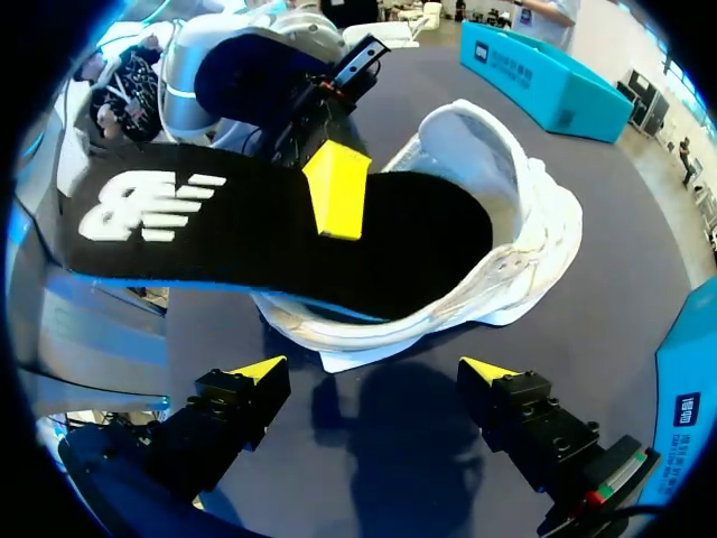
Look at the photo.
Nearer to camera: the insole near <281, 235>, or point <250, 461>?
insole near <281, 235>
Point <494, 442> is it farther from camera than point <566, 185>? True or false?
false
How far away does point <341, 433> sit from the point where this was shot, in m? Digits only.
0.16
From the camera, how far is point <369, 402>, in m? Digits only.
0.17
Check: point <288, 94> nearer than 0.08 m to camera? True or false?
false
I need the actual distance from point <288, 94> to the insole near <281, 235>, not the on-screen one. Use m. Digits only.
0.10
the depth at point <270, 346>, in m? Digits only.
0.20
